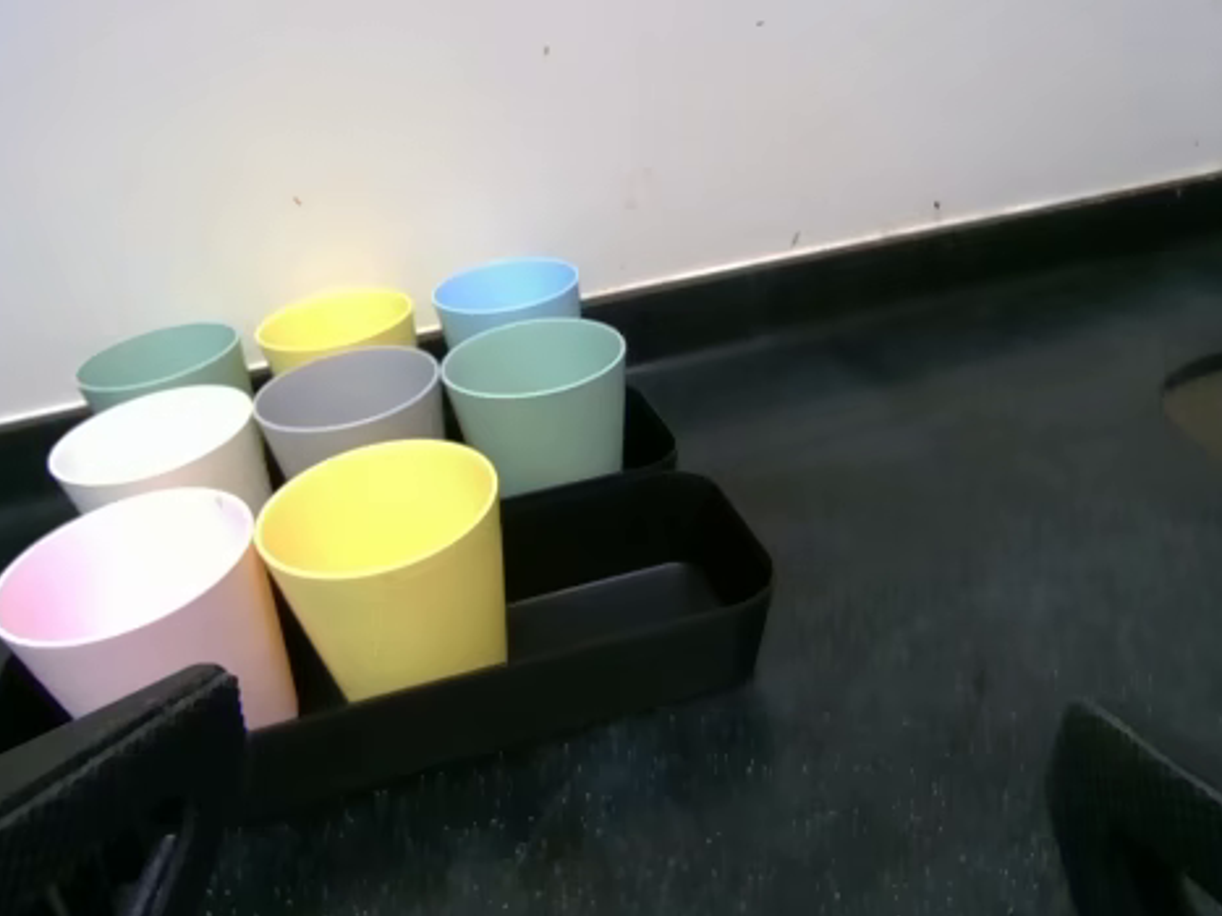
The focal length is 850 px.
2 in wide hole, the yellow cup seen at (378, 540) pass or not no
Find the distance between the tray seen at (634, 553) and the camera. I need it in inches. The tray seen at (634, 553) sits about 14 in away.
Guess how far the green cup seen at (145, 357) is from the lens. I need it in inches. Close to 17 in.
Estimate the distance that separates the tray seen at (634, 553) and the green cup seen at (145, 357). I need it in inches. 11 in
